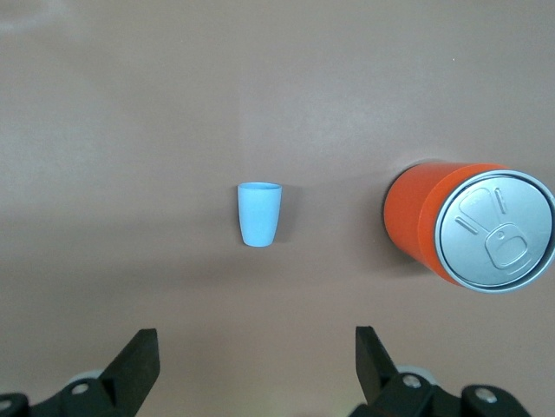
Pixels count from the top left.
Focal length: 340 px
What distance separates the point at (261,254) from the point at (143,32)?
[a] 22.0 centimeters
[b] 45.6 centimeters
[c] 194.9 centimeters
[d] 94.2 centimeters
b
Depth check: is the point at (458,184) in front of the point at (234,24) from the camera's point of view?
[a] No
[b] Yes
b
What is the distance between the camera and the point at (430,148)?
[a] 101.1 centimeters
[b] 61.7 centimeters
b
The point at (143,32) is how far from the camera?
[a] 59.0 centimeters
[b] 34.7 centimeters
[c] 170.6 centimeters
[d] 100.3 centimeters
a
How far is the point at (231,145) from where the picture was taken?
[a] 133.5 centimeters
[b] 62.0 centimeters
b
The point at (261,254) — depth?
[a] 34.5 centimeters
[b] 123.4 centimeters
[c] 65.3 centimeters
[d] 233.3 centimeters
c
